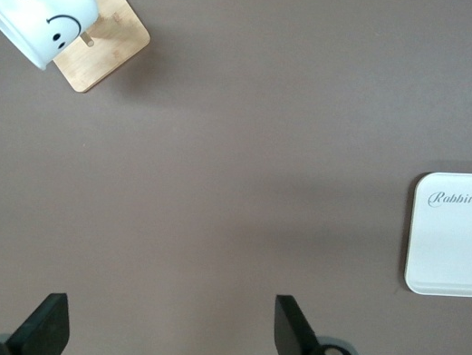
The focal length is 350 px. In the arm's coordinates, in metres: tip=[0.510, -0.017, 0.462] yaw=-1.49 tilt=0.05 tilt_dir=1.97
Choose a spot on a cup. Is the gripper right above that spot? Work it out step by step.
Cup: pixel (43, 20)
Spot straight below the gripper: (201, 187)
Gap right in the image ≈ -0.135 m
Gap up in the image ≈ 0.197 m
Image right, in the arm's axes = (cos(yaw), sin(yaw)) = (cos(-1.49), sin(-1.49)) = (0.081, -0.997)
Image up, in the arm's axes = (-sin(yaw), cos(yaw)) = (0.997, 0.081)
Move = gap right * image right + gap up * image up = -0.135 * (0.081, -0.997) + 0.197 * (0.997, 0.081) = (0.185, 0.151) m
Goal = tip + move = (0.510, -0.017) + (0.185, 0.151) = (0.695, 0.134) m
Length of the move = sqrt(0.185^2 + 0.151^2) = 0.239 m
Lined up (within 0.02 m)? 0.239 >= 0.02, so no
